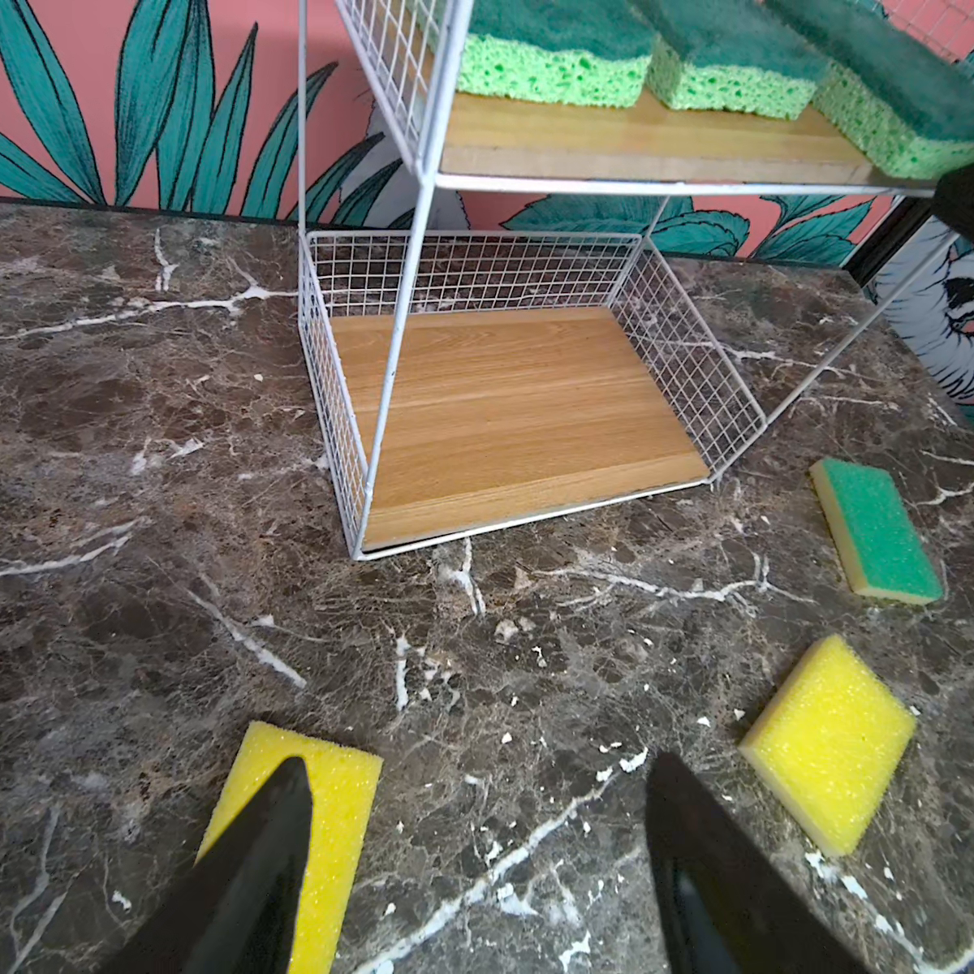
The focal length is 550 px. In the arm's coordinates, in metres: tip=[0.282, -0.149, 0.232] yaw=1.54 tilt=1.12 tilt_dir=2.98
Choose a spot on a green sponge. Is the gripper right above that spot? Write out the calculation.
Green sponge: at (730, 62)
Where the gripper would land: (354, 863)
Offset right in the image ≈ 0.085 m
Offset up in the image ≈ 0.217 m
Image right, in the arm's axes = (cos(yaw), sin(yaw)) = (cos(1.54), sin(1.54)) = (0.031, 1.000)
Image up, in the arm's axes = (-sin(yaw), cos(yaw)) = (-1.000, 0.031)
Move = offset right · image right + offset up · image up = 0.085 · (0.031, 1.000) + 0.217 · (-1.000, 0.031) = (-0.214, 0.092) m
Target = tip + move = (0.282, -0.149) + (-0.214, 0.092) = (0.068, -0.057) m
Length of the move = √((-0.214)² + 0.092²) = 0.233 m
Lined up (within 0.02 m)? 0.233 ≥ 0.02, so no
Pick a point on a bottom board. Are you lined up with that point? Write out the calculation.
Bottom board: at (530, 417)
Where the gripper would land: (354, 863)
Offset right in the image ≈ 0.103 m
Offset up in the image ≈ 0.273 m
Image right, in the arm's axes = (cos(yaw), sin(yaw)) = (cos(1.54), sin(1.54)) = (0.031, 1.000)
Image up, in the arm's axes = (-sin(yaw), cos(yaw)) = (-1.000, 0.031)
Move = offset right · image right + offset up · image up = 0.103 · (0.031, 1.000) + 0.273 · (-1.000, 0.031) = (-0.270, 0.111) m
Target = tip + move = (0.282, -0.149) + (-0.270, 0.111) = (0.012, -0.038) m
Length of the move = √((-0.270)² + 0.111²) = 0.292 m
Lined up (within 0.02 m)? 0.292 ≥ 0.02, so no
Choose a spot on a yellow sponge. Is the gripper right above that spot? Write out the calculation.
Yellow sponge: at (823, 745)
Where the gripper would land: (354, 863)
Offset right in the image ≈ 0.281 m
Offset up in the image ≈ 0.059 m
Image right, in the arm's axes = (cos(yaw), sin(yaw)) = (cos(1.54), sin(1.54)) = (0.031, 1.000)
Image up, in the arm's axes = (-sin(yaw), cos(yaw)) = (-1.000, 0.031)
Move = offset right · image right + offset up · image up = 0.281 · (0.031, 1.000) + 0.059 · (-1.000, 0.031) = (-0.050, 0.283) m
Target = tip + move = (0.282, -0.149) + (-0.050, 0.283) = (0.232, 0.134) m
Length of the move = √((-0.050)² + 0.283²) = 0.287 m
Lined up (within 0.02 m)? 0.287 ≥ 0.02, so no
